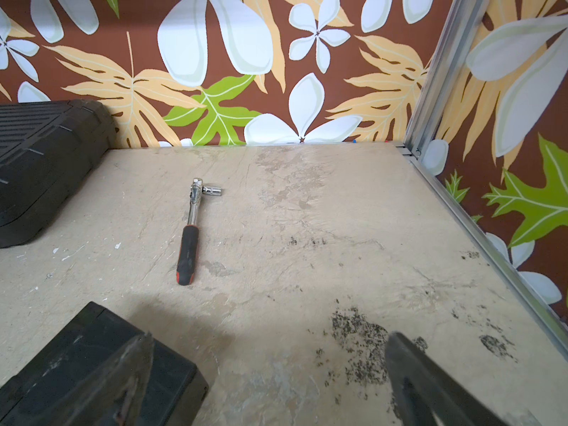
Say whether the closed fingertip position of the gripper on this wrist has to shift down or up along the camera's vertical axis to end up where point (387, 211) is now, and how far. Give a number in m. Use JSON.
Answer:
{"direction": "up", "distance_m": 0.052}

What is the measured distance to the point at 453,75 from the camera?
41.8 cm

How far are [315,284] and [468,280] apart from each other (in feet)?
0.50

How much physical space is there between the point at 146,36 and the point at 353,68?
0.34 metres

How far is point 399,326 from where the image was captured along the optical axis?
21.8 cm

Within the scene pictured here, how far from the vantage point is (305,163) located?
15.93 inches

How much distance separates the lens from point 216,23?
1.196 ft

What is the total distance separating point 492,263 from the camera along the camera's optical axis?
0.894 ft

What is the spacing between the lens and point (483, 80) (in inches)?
14.64

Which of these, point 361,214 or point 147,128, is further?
point 147,128

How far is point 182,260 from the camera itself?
235 millimetres

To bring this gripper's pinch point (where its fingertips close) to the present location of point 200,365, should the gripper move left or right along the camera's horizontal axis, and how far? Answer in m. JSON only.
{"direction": "left", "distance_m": 0.060}

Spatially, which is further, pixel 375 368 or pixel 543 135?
pixel 543 135

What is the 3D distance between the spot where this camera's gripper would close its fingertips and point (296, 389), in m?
0.11

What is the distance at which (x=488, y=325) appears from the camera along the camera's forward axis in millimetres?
223

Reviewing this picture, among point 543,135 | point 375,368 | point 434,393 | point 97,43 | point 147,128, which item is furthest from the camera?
point 147,128

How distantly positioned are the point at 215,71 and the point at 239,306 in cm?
36.7

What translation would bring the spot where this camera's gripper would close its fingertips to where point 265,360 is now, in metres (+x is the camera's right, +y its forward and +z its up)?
(-0.009, 0.096, -0.060)

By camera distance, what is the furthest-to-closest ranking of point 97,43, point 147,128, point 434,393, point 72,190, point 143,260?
point 147,128 > point 97,43 > point 72,190 > point 143,260 > point 434,393

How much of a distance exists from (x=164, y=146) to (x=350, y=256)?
422mm

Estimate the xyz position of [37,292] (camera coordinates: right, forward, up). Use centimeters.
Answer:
(-24.9, 22.1, -7.5)

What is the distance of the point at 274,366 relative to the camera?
189 millimetres

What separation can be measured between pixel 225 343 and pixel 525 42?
0.46 meters

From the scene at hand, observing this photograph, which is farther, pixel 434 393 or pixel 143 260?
pixel 143 260

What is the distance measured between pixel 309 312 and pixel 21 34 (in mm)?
574

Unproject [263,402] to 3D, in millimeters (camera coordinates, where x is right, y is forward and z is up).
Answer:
(-15, 172, -128)

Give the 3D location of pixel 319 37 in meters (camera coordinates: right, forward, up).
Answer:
(0.055, 0.389, 0.263)
